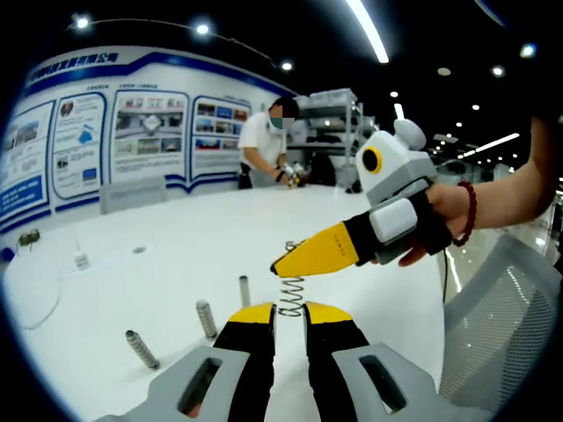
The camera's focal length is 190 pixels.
Not the pixel distance, the real one: how far is the spot at pixel (131,242) from the spot at pixel (440,151)? Answer: Roughly 696.4 cm
Not the pixel distance, the real one: how far is the spot at pixel (197,100) from the spot at pixel (153,174)? Answer: Roughly 106.4 cm
Not the pixel distance, the real one: how far is the spot at pixel (400,177) from the spot at pixel (347,224)? Answer: Roughly 8.2 cm
Is the spot at pixel (131,242) in excess of 20 cm from the lens? Answer: Yes
Need depth of the spot at pixel (440,151) from the camera. Answer: Roughly 419.6 cm
